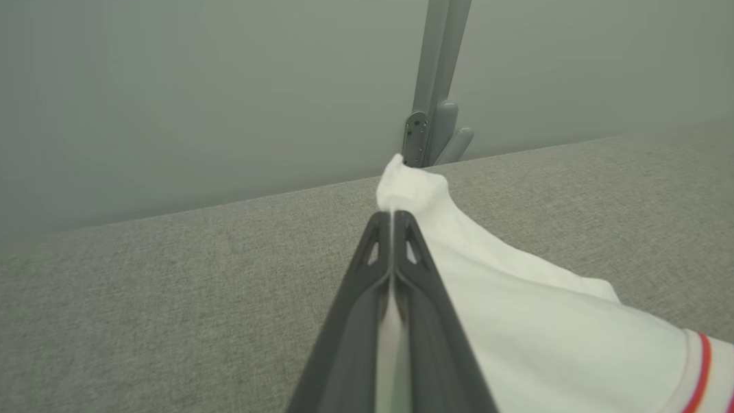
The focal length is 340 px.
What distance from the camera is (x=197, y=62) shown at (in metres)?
0.375

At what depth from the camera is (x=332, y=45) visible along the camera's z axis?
39.7 cm

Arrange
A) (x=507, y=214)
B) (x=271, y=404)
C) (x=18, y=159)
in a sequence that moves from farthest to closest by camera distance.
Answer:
(x=18, y=159) > (x=507, y=214) > (x=271, y=404)

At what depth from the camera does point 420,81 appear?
0.458 metres

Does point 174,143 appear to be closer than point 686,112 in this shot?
Yes

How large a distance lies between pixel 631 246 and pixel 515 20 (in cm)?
37.0

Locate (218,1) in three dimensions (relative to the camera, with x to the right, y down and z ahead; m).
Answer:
(-0.152, -0.211, 0.340)

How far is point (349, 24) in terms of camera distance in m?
0.384

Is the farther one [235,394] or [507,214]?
[507,214]

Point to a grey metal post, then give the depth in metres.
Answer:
(440, 57), 0.442 metres

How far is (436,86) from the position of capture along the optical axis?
472 mm

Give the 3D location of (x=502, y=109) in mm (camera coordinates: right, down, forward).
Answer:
(222, -159, 535)

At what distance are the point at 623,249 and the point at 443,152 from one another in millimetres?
379

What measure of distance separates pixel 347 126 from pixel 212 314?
365mm

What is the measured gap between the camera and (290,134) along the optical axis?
467 millimetres

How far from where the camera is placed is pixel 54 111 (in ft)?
1.151

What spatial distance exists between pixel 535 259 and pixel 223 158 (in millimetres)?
415

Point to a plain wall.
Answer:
(148, 70)

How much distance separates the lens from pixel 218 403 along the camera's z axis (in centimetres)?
12.9
